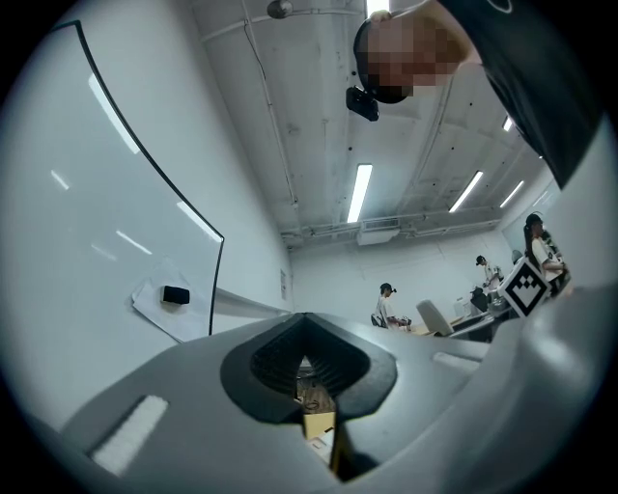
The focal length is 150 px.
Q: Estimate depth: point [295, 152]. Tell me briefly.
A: The camera is 6.6 ft from point [295, 152].
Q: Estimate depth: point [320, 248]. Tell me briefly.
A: The camera is 12.7 ft from point [320, 248].
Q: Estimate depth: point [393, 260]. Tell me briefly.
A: The camera is 11.4 ft from point [393, 260].
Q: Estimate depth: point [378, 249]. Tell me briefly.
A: The camera is 12.1 ft from point [378, 249].
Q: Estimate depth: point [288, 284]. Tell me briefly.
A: The camera is 10.3 ft from point [288, 284].
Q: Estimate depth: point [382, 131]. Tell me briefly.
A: The camera is 6.0 ft from point [382, 131].
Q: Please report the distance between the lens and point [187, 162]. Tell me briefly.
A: Close to 2.2 ft.
